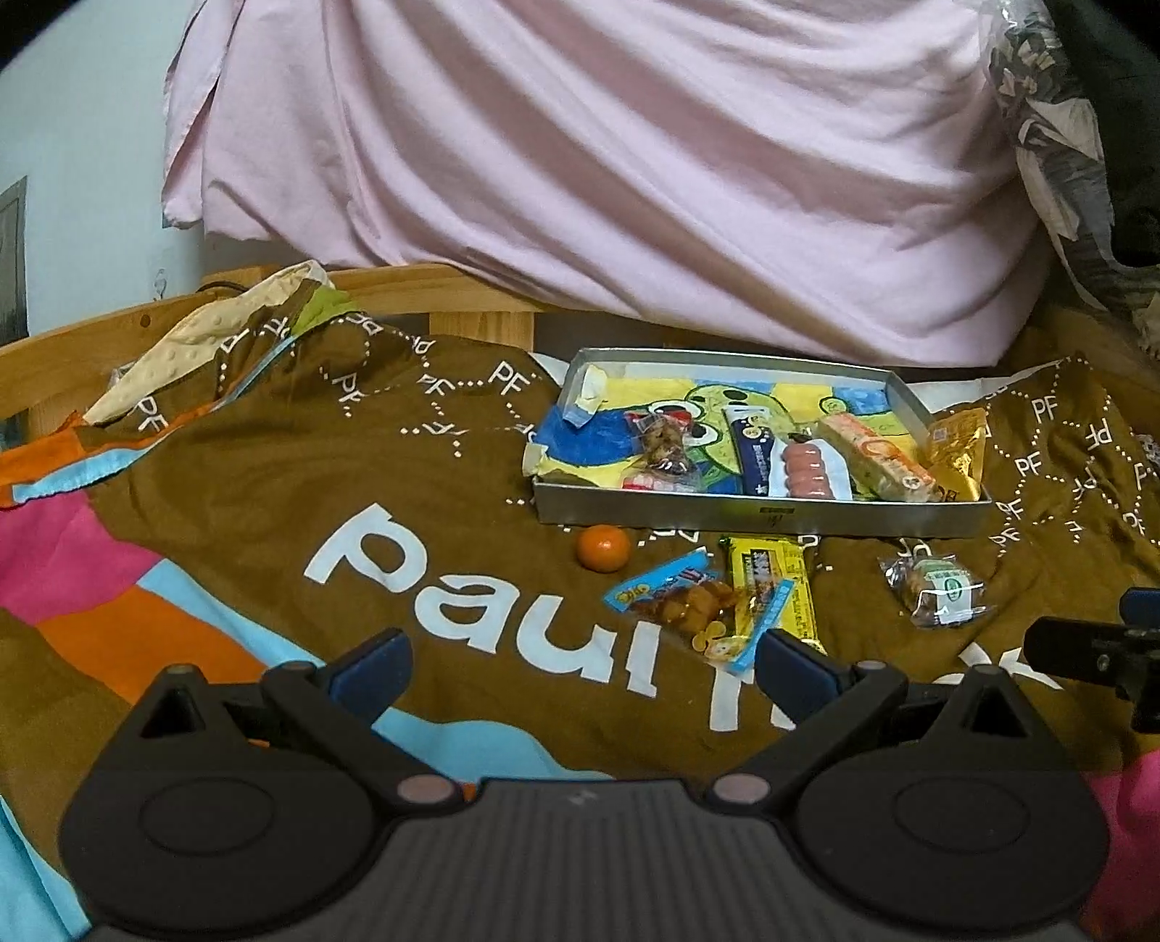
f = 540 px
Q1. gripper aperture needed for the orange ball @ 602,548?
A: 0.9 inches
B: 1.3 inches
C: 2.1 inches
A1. B

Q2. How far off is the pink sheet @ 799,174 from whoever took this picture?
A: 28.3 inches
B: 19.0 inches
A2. B

